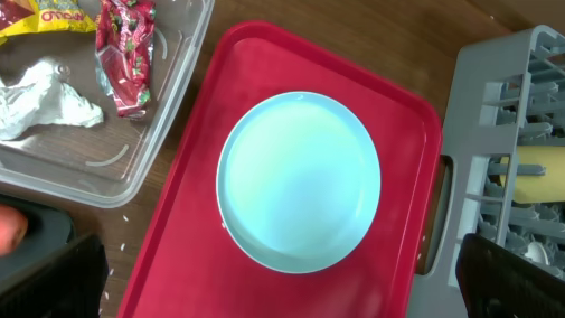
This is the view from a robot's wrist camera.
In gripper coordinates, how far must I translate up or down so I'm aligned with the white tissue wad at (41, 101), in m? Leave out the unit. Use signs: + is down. 0.043
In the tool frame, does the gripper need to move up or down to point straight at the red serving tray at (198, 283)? down
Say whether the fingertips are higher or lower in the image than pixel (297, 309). higher
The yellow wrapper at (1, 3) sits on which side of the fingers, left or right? left
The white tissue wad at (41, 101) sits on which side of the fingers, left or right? left
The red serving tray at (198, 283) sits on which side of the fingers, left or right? left
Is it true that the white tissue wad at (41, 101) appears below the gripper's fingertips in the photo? no
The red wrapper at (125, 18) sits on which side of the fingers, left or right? left
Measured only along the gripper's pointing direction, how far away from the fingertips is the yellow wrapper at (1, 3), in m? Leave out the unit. 0.210
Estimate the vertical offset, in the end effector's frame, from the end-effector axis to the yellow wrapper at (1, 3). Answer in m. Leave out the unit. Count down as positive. -0.035
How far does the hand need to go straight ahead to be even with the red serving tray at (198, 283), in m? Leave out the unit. 0.171
